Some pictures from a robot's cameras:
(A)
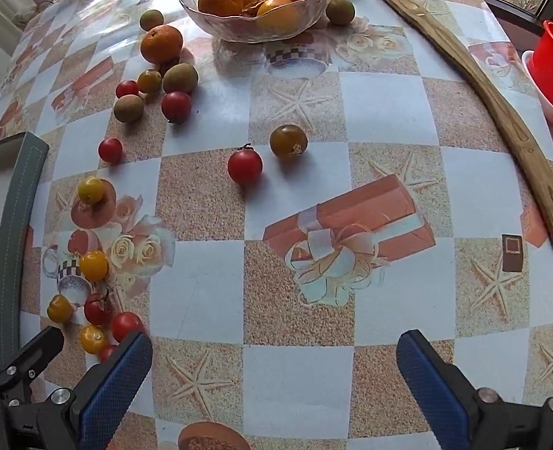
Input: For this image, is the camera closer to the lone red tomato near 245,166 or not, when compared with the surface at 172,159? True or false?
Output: True.
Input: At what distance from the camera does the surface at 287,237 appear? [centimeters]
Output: 17.4
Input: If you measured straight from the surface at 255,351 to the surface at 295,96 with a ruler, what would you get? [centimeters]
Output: 17.3
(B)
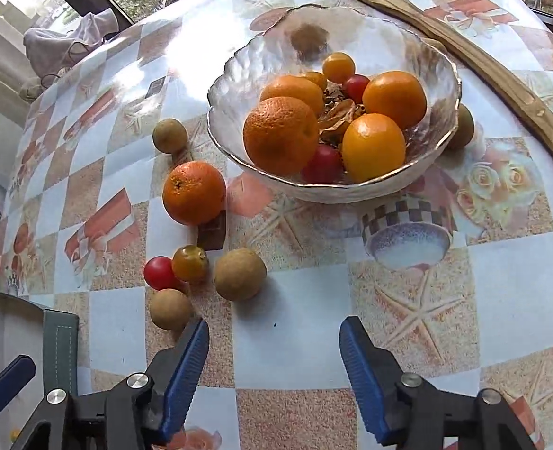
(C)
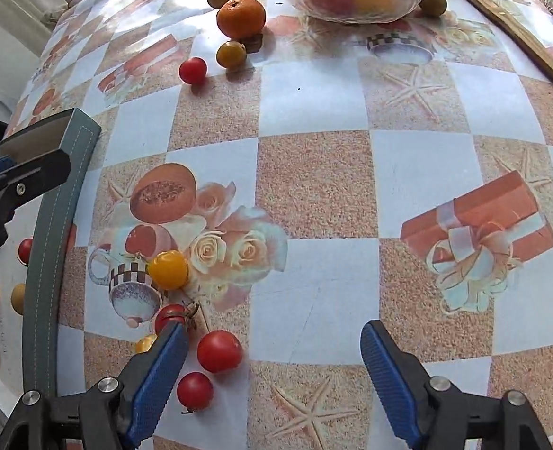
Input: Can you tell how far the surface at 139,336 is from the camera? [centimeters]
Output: 15.8
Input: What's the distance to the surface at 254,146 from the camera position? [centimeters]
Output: 17.1
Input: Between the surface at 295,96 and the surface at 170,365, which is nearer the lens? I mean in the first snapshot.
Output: surface at 170,365
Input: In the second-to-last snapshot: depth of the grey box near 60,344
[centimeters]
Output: 17.0
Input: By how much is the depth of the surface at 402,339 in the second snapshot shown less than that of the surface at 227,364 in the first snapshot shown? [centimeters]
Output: 3.8
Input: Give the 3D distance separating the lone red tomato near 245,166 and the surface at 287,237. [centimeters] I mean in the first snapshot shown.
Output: 4.9
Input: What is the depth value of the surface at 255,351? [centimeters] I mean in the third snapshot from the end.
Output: 16.2
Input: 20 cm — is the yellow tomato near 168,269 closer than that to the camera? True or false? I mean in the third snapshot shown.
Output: True.
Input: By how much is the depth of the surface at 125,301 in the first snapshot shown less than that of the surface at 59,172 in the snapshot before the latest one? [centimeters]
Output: 8.8
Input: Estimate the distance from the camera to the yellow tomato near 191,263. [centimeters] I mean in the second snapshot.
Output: 15.5
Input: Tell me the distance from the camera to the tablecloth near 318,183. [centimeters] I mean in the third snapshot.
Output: 15.6
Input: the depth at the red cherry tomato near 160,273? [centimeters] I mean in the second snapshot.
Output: 15.9
